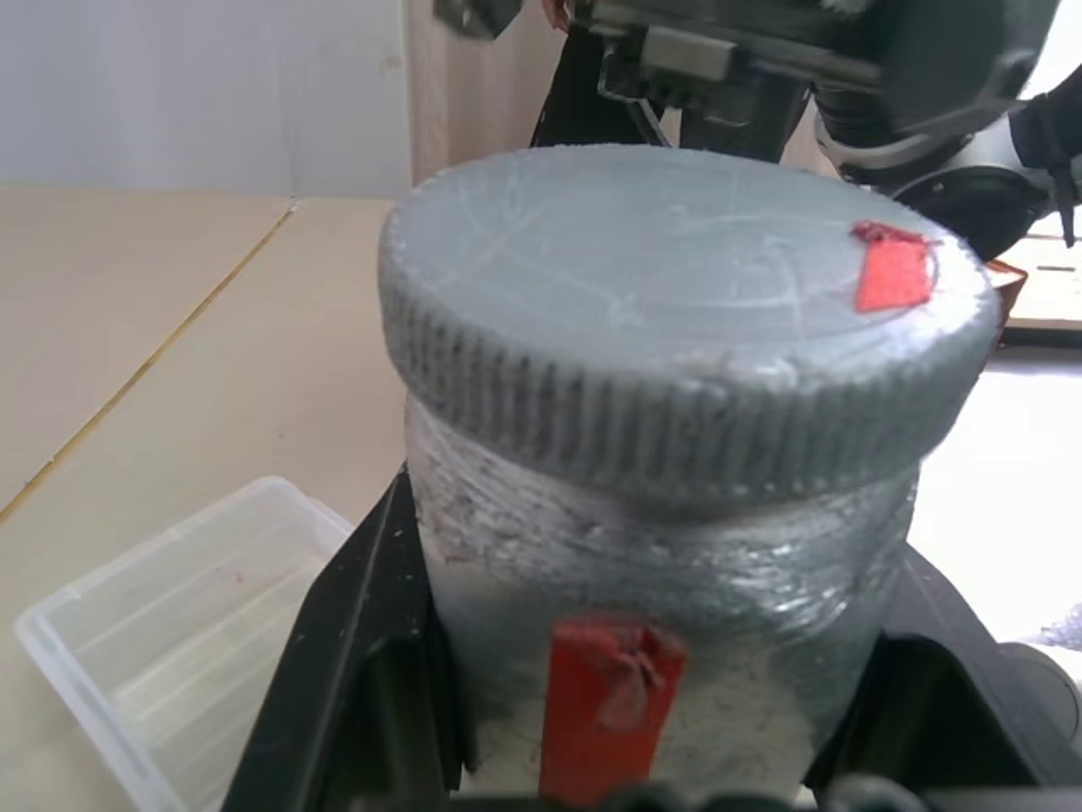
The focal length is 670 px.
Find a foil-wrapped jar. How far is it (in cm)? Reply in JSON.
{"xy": [666, 430], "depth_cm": 5.1}
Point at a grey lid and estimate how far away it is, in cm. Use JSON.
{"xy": [633, 320], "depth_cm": 5.4}
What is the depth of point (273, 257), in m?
0.53
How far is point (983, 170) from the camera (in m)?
0.27
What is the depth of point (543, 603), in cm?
5.6
